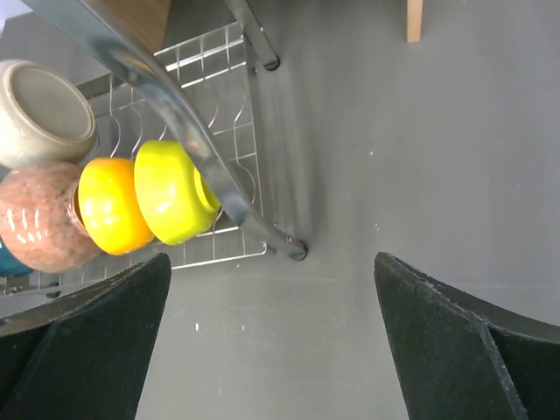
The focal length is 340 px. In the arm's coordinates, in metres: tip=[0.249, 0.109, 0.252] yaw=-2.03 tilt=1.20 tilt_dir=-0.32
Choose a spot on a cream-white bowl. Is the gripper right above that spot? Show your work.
Cream-white bowl: pixel (47, 118)
Where the gripper would land: (350, 294)
Error right in the image ≈ -0.320 m
Error up in the image ≈ 0.199 m
Image right, in the arm's axes = (cos(yaw), sin(yaw)) = (cos(-2.03), sin(-2.03)) = (-0.443, -0.896)
Image up, in the arm's axes = (-sin(yaw), cos(yaw)) = (0.896, -0.443)
Move = error right × image right + error up × image up = -0.320 × (-0.443, -0.896) + 0.199 × (0.896, -0.443) = (0.320, 0.199) m
New position = tip + move = (0.249, 0.109) + (0.320, 0.199) = (0.569, 0.308) m
Distance to move = √(0.320² + 0.199²) = 0.377 m
Lined up (within 0.02 m)? 0.377 ≥ 0.02, so no
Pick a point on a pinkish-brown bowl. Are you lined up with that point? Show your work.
Pinkish-brown bowl: pixel (44, 232)
Where the gripper would land: (350, 294)
Error right in the image ≈ -0.281 m
Error up in the image ≈ 0.057 m
Image right, in the arm's axes = (cos(yaw), sin(yaw)) = (cos(-2.03), sin(-2.03)) = (-0.443, -0.896)
Image up, in the arm's axes = (-sin(yaw), cos(yaw)) = (0.896, -0.443)
Move = error right × image right + error up × image up = -0.281 × (-0.443, -0.896) + 0.057 × (0.896, -0.443) = (0.176, 0.227) m
New position = tip + move = (0.249, 0.109) + (0.176, 0.227) = (0.425, 0.336) m
Distance to move = √(0.176² + 0.227²) = 0.287 m
Lined up (within 0.02 m)? 0.287 ≥ 0.02, so no
